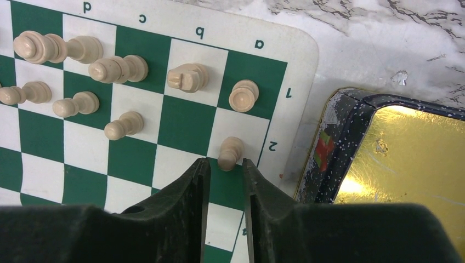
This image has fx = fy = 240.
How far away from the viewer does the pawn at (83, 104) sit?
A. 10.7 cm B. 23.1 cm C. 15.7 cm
C
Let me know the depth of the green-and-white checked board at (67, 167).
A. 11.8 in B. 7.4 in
B
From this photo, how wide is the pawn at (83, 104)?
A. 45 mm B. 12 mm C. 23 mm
B
